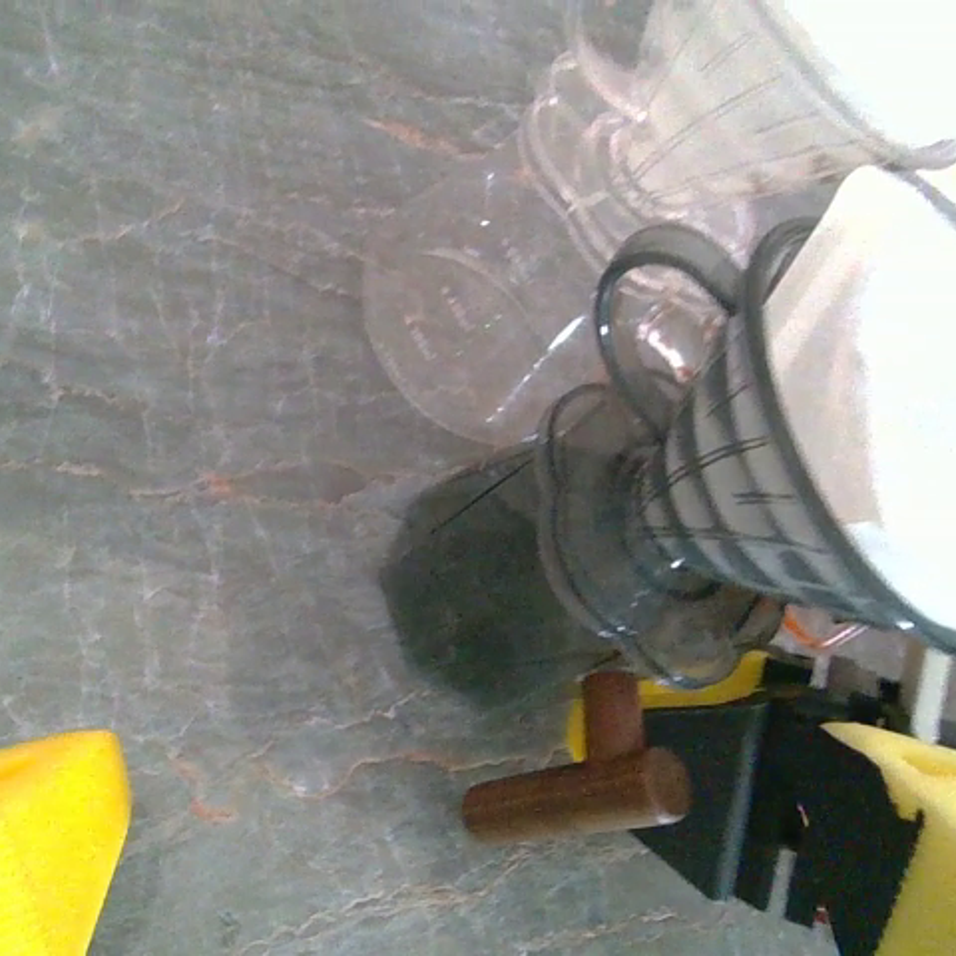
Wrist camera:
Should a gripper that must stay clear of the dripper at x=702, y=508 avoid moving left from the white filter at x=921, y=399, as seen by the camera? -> yes
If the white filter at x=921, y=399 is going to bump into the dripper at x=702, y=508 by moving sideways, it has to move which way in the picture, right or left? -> left
